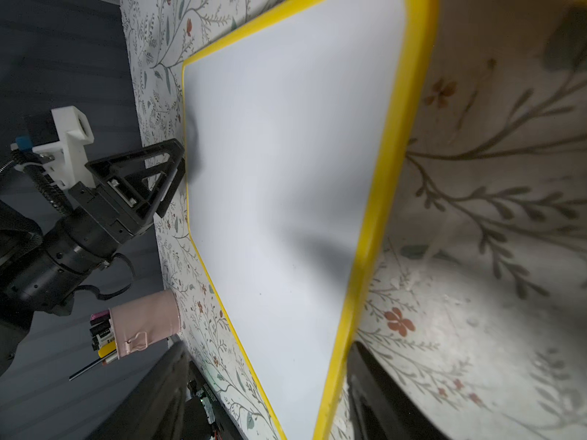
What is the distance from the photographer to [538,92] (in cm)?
8.6

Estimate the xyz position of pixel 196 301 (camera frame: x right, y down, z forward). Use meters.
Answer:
(-0.161, 0.124, 0.391)

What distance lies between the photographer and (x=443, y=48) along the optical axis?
101mm

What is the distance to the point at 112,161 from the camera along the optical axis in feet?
0.651

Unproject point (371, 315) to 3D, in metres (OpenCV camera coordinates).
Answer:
(0.043, 0.050, 0.146)

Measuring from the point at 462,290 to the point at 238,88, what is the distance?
18.1 cm

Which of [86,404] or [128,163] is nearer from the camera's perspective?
[128,163]

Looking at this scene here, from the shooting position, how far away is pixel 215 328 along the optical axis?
340 mm

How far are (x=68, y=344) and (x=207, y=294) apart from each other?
43.8cm

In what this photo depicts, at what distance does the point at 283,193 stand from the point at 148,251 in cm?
58.1

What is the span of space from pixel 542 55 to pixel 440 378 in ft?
0.406

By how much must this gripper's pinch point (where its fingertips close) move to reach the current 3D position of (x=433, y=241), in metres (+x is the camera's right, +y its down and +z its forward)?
(0.070, -0.041, 0.021)

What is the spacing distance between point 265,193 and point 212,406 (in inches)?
14.96

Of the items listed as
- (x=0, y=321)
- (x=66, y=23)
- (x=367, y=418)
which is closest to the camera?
(x=367, y=418)

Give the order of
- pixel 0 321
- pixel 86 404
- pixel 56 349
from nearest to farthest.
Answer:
pixel 0 321 → pixel 56 349 → pixel 86 404

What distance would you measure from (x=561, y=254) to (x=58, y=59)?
2.364ft

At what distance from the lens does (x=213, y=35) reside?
219 millimetres

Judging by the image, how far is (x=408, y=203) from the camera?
0.397 feet

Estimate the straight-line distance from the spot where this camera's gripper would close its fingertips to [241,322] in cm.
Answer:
17.9

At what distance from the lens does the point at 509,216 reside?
0.097 meters

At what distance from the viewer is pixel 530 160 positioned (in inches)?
3.56

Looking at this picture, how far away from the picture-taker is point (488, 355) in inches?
4.27

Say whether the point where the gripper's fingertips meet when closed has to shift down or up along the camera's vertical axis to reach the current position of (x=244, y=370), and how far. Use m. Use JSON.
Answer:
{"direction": "down", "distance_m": 0.115}

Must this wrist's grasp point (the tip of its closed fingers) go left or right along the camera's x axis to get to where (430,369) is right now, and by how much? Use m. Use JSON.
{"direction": "right", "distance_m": 0.074}

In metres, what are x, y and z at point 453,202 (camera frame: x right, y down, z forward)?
(0.064, -0.007, 0.108)

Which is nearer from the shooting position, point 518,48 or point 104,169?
point 518,48

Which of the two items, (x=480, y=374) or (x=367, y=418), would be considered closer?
(x=367, y=418)
